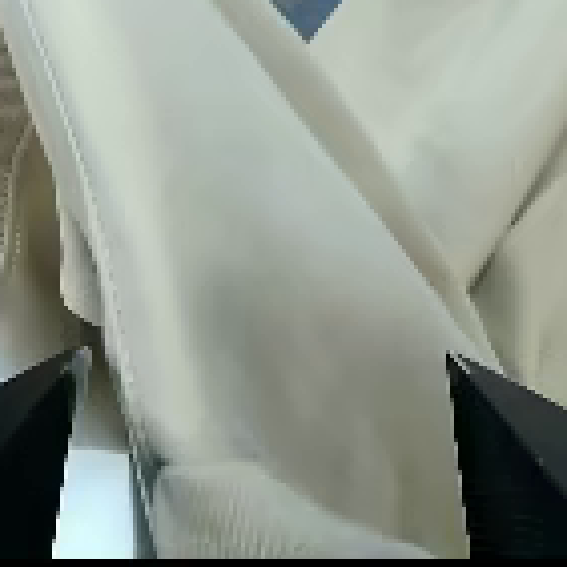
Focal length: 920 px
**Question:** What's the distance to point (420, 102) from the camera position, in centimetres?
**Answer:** roughly 51.2 centimetres

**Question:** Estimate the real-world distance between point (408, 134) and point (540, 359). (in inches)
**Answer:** roughly 6.2 inches

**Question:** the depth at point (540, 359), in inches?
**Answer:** roughly 15.8 inches

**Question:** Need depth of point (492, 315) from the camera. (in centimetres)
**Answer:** roughly 42.0 centimetres

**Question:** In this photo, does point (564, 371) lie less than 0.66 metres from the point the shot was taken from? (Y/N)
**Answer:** Y

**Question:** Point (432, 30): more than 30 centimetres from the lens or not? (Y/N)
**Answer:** Y

